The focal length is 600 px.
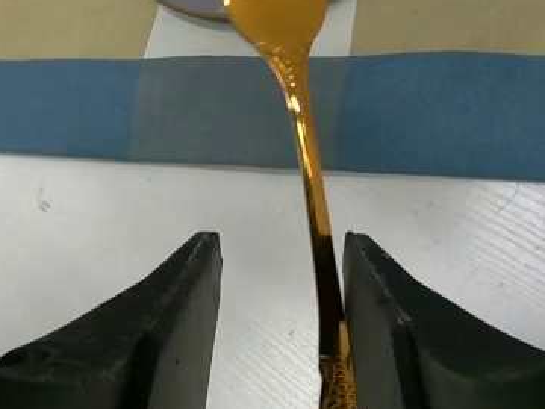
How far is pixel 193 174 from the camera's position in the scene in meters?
0.36

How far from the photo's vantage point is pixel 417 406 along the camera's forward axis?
63mm

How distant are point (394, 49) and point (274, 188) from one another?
0.10m

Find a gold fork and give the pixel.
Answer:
(308, 149)

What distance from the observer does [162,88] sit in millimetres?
370

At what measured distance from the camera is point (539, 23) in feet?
0.94

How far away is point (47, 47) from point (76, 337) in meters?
0.39

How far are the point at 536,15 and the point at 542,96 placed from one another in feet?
0.14

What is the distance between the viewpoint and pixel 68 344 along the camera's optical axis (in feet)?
0.26

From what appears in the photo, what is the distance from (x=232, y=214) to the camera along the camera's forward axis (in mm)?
345

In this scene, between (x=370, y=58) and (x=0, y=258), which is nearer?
(x=370, y=58)

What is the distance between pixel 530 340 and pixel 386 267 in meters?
0.19

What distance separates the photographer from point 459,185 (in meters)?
0.30

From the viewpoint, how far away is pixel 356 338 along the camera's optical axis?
117mm

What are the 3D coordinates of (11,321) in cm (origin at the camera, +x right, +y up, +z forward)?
(-17.2, -7.7, 39.9)

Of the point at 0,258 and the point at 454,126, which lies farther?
the point at 0,258

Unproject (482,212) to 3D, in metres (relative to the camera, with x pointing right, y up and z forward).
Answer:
(0.102, -0.004, 0.290)
